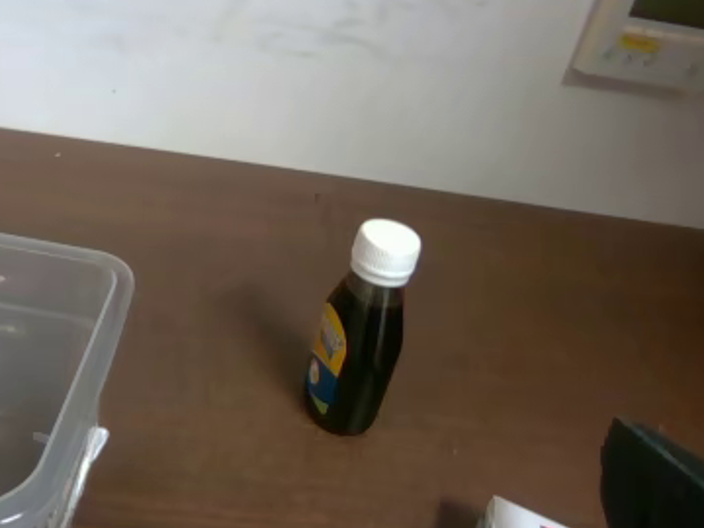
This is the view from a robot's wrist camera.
how far past the white cap seen at column 386, row 253 is the thermostat seen at column 695, row 10, depth-wise
a: 23.8 inches b: 42.2 inches c: 13.4 inches
=> c: 13.4 inches
Need depth of the surface at column 286, row 100 from the camera.
a: 23.9 inches b: 93.8 inches c: 47.4 inches
=> a: 23.9 inches
What's the range from the camera to the surface at column 515, row 38?
a: 24.4 inches b: 12.5 inches
=> a: 24.4 inches
Tell me how far into the scene the surface at column 622, row 190 sits, measured from the camera.
a: 114.7 inches b: 57.7 inches c: 29.0 inches d: 14.6 inches
=> c: 29.0 inches
Which is at a greater distance from the camera, the surface at column 423, row 427 or the surface at column 190, row 421?
a: the surface at column 423, row 427 b: the surface at column 190, row 421
=> a: the surface at column 423, row 427
